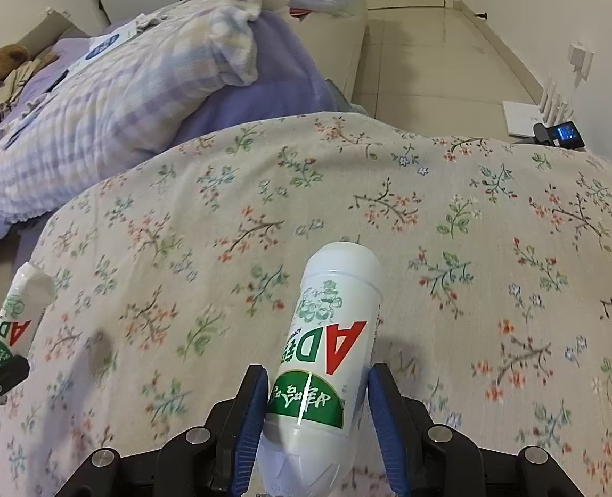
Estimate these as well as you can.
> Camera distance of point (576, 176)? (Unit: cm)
23.2cm
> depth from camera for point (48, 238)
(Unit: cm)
36.0cm
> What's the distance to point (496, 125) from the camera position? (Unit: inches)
32.6in
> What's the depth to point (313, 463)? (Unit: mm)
87mm
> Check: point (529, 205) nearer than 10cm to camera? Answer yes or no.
no
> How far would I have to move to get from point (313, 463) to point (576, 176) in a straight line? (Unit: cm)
32.8cm
